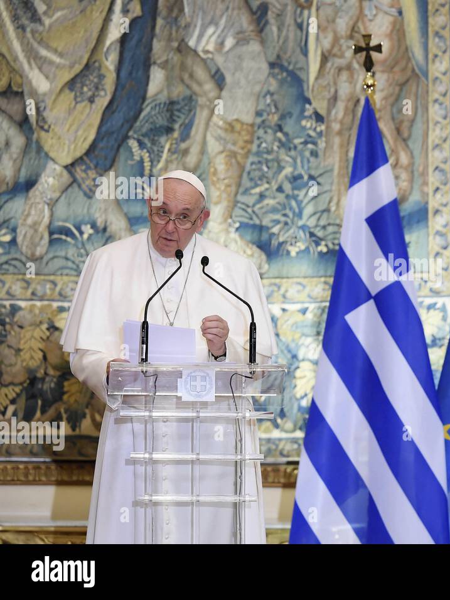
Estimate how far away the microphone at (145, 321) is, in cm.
596.9
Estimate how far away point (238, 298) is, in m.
6.211
